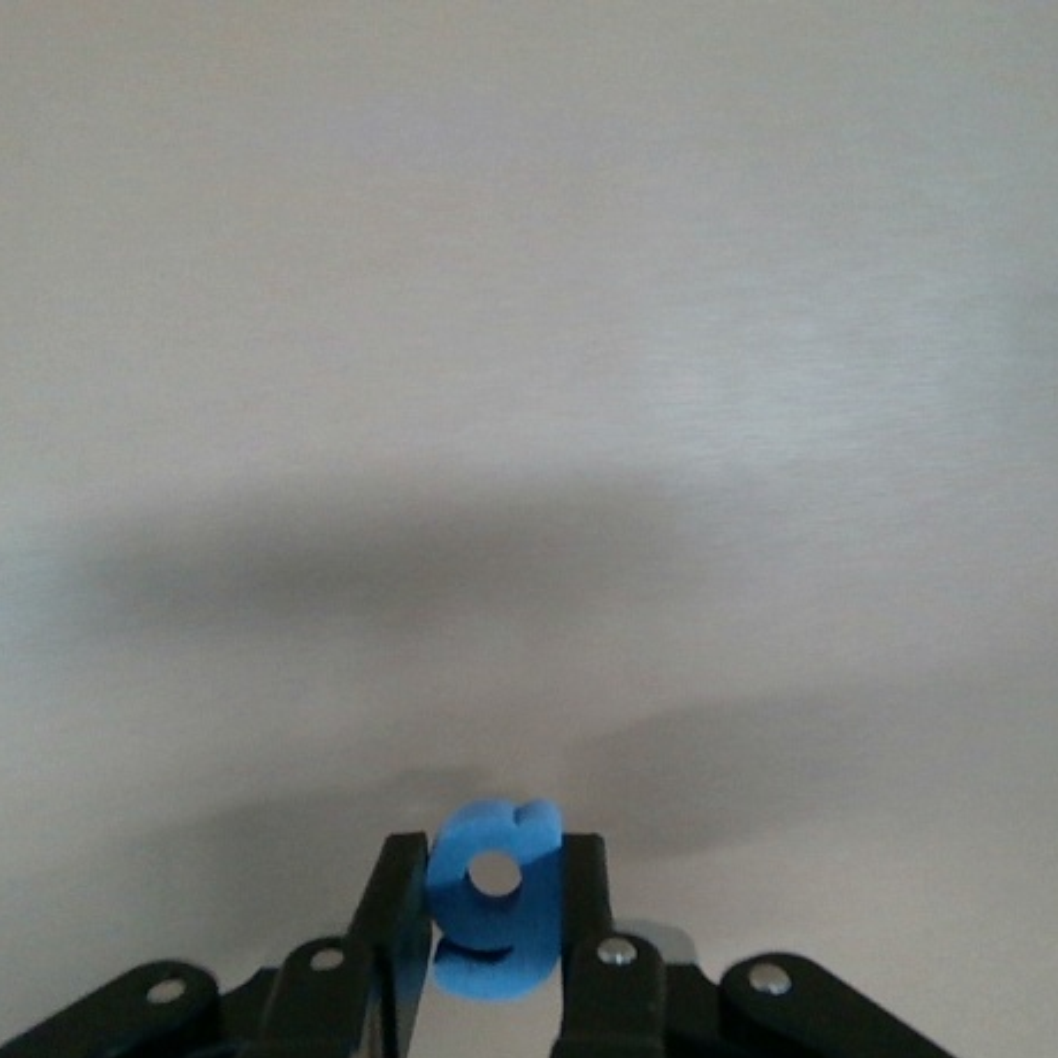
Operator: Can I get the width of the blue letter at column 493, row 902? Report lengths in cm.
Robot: 2.2 cm.
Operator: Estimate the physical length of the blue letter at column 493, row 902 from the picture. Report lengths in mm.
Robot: 32 mm.
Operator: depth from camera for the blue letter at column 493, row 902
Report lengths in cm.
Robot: 14.3 cm.
